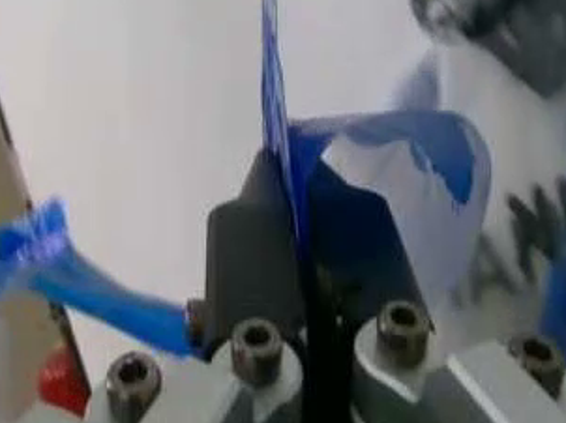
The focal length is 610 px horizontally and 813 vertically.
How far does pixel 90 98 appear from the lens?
699 millimetres

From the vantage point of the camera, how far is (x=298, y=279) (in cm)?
10.3

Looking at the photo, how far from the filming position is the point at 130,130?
656 millimetres

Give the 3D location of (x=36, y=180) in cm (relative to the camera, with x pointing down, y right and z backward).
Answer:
(-3.4, -36.7, -86.8)

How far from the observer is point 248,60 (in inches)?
19.79

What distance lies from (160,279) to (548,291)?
1.505 ft

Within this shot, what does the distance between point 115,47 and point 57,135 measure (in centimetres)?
20.3

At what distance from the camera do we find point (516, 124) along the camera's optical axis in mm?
333

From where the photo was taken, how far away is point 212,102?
1.801 ft

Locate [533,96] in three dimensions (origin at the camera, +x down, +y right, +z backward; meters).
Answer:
(-0.045, 0.129, -0.329)

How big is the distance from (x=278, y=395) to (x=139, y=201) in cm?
61.7

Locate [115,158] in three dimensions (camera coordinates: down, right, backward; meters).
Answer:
(-0.047, -0.198, -0.695)

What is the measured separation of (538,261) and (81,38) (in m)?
0.538

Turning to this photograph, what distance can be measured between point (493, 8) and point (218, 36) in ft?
0.858

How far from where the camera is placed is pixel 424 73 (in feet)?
1.268

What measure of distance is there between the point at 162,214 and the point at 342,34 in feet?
0.977

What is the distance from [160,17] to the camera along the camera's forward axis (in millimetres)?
572

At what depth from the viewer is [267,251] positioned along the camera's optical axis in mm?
106
